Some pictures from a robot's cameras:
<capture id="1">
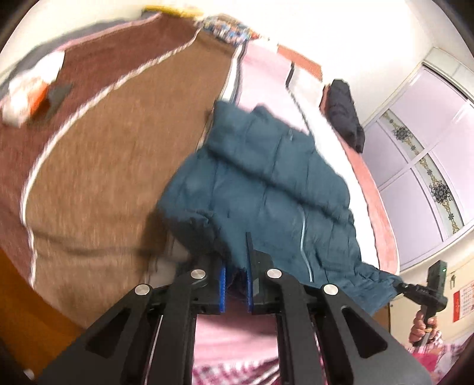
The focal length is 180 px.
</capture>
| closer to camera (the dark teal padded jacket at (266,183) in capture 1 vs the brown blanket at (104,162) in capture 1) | the brown blanket |
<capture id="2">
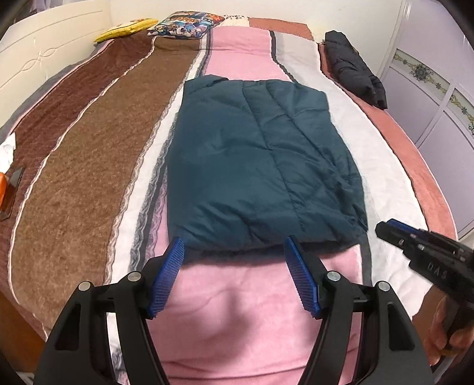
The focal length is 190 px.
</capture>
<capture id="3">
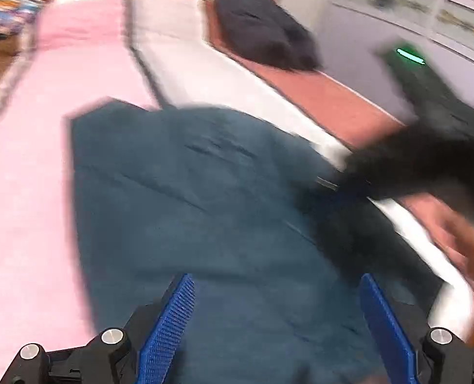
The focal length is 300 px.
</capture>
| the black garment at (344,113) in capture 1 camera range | 108.2 centimetres |
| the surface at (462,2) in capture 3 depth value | 100.1 centimetres |
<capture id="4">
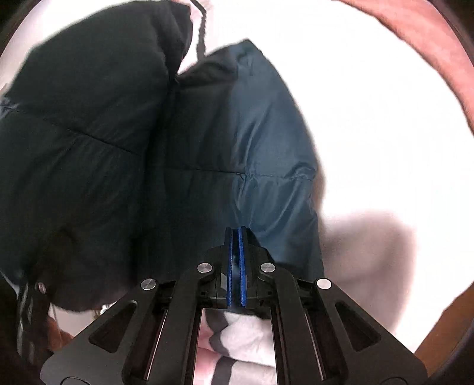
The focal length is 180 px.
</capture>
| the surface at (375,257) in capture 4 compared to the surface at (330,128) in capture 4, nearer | the surface at (375,257) in capture 4 |
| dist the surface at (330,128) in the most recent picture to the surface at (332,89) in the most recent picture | 4.8 centimetres |
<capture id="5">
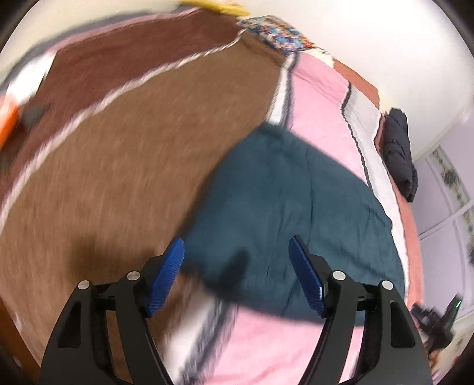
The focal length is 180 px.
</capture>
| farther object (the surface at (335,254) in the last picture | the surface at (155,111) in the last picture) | the surface at (155,111) in the last picture |
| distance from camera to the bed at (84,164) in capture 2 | 27.7 centimetres |
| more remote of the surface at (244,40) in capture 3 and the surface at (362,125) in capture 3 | the surface at (244,40) in capture 3 |
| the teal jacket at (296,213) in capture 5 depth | 21.8 centimetres |
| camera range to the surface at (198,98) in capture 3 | 63.8 centimetres |
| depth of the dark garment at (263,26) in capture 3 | 99.7 centimetres |
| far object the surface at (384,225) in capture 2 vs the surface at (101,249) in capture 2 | the surface at (101,249) in capture 2 |
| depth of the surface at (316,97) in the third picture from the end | 80.8 centimetres |
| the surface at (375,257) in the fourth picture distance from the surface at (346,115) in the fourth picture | 11.9 centimetres |
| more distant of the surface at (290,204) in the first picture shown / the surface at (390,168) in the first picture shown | the surface at (390,168) in the first picture shown |
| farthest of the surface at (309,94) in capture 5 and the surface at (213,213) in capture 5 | the surface at (309,94) in capture 5 |
